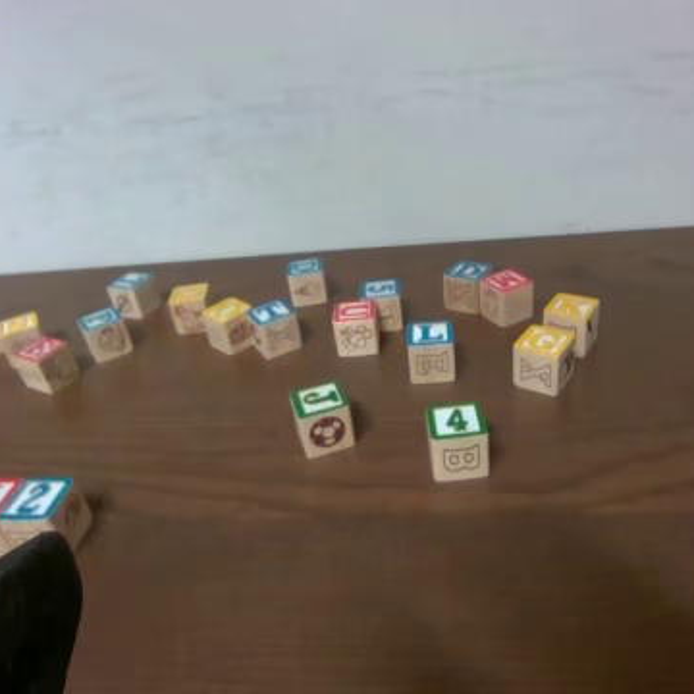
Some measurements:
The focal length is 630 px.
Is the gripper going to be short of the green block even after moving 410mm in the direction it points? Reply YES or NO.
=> NO
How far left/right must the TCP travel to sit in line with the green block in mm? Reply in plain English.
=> The left/right displacement of the green block relative to the tool tip is 31mm to the left.
